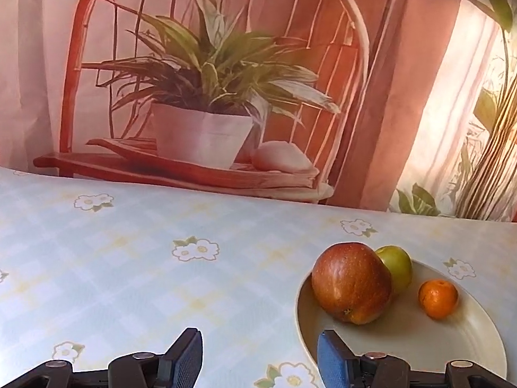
The brownish fruit seen at (352, 283) is roughly 6 cm across.
